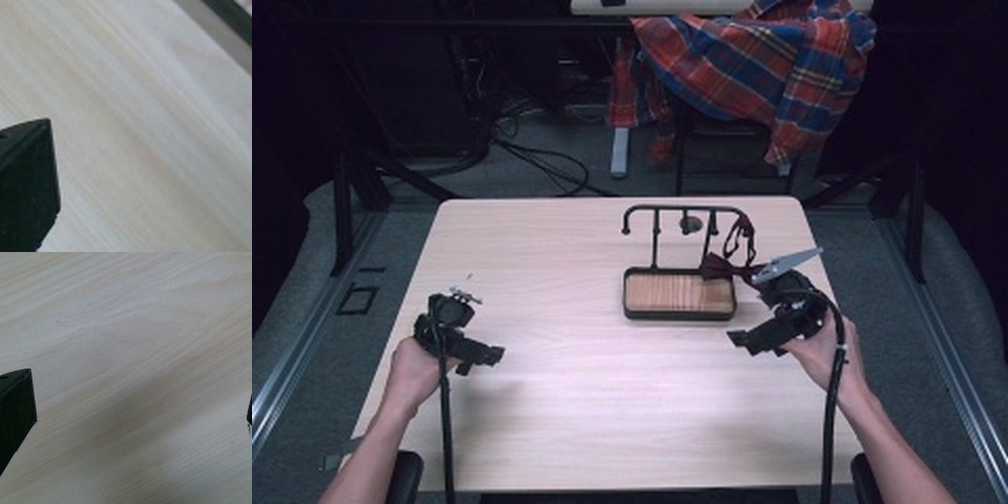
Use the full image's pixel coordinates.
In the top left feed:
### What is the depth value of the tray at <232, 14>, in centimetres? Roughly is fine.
The depth is 23 cm.

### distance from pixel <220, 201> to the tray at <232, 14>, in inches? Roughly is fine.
Around 4 in, point to point.

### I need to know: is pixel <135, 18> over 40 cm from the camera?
No

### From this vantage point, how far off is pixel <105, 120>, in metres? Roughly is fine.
Approximately 0.25 m.

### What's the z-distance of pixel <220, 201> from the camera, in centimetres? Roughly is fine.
Estimated at 22 cm.

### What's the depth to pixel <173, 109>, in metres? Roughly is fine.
Its depth is about 0.24 m.

